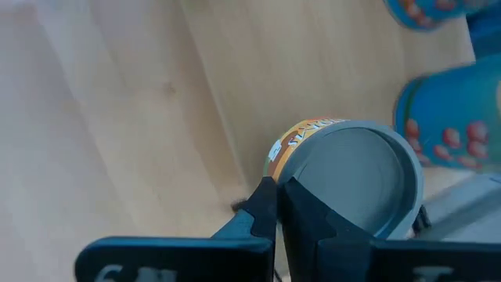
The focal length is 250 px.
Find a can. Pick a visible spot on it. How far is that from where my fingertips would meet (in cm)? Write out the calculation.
Where the fingertips would meet: at (276, 187), depth ≈ 11.0 cm
Can: at (348, 157), depth ≈ 11.9 cm
Forward = object depth − fingertip depth = 11.9 − 11.0 = 0.9 cm
Right of the fingertips ≈ 3.5 cm
Down from the fingertips ≈ -1.2 cm
Straight-line distance = √(forward² + right² + down²) = √(0.9² + 3.5² + (-1.2)²) = 3.8 cm
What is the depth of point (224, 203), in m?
0.294
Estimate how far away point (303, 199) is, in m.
0.082
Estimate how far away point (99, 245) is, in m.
0.035
